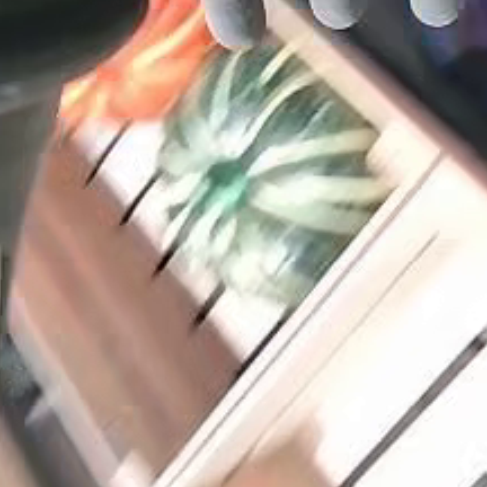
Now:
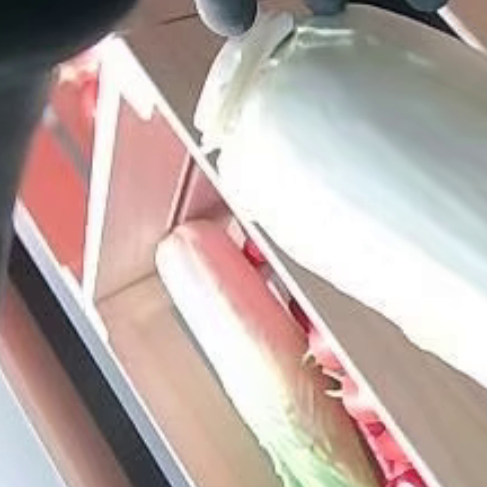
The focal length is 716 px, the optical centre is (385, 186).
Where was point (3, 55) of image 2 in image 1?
on the gripper
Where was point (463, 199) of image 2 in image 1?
out of view
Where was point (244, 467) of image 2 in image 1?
out of view
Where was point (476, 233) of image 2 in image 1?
out of view
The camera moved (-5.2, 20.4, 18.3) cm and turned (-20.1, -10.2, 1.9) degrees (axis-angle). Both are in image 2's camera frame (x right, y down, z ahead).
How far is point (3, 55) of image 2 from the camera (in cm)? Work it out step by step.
Match in image 1: it moves with the camera, so can't triangulate
Depth: about 6.2 cm
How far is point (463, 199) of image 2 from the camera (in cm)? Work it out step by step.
Match in image 1: out of view, so can't triangulate
Depth: about 17.9 cm
